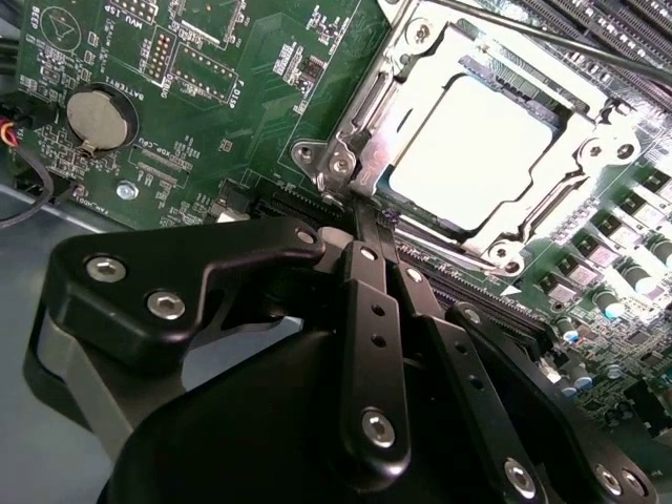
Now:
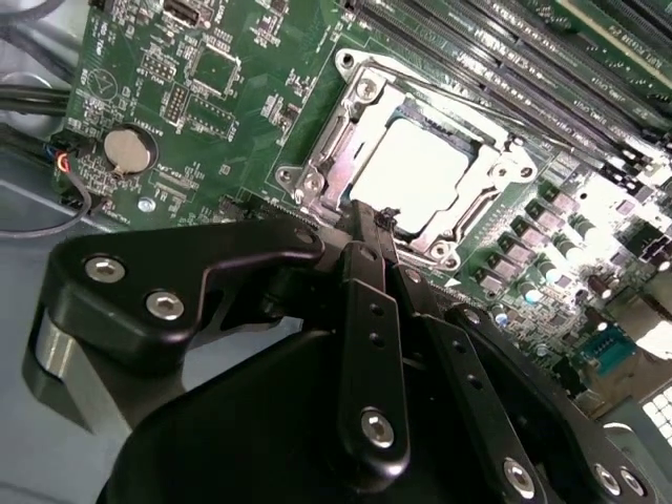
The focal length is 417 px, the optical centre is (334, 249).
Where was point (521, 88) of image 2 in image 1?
[637, 31]
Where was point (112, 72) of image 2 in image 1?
[73, 12]
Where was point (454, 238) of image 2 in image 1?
[520, 237]
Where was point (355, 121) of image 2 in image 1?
[401, 79]
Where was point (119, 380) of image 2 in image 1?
on the gripper
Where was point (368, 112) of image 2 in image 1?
[419, 67]
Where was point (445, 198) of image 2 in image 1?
[515, 186]
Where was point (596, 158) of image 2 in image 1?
out of view
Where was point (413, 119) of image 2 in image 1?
[480, 77]
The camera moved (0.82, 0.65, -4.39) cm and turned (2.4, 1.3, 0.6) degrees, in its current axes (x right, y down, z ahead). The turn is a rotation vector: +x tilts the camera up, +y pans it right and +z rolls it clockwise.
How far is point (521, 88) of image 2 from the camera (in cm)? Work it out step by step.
Same point in image 1: (637, 31)
Lens distortion: small
With the camera's turn undone = (637, 31) rotated by (-2.4, -1.3, -0.6) degrees = (615, 53)
Shift in x = 615 - 521 = 94 px
Pixels from centre = 615 - 334 = 281 px
Depth = (focal length * move right - pixels from centre * move ahead) / shift = (417 * 0.82 - 281 * (-4.39)) / 94 = (341.94 - (-1233.59)) / 94 = 1575.53 / 94 = 16.8 cm
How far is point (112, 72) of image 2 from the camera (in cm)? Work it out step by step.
Same point in image 1: (73, 12)
Lens distortion: small
With the camera's turn undone = (73, 12) rotated by (-2.4, -1.3, -0.6) degrees = (63, 34)
Shift in x = 63 - 112 = -49 px
Pixels from centre = 63 - 334 = -271 px
Depth = (focal length * move right - pixels from centre * move ahead) / shift = (417 * 0.82 - (-271) * (-4.39)) / (-49) = (341.94 - 1189.69) / (-49) = -847.75 / (-49) = 17.3 cm
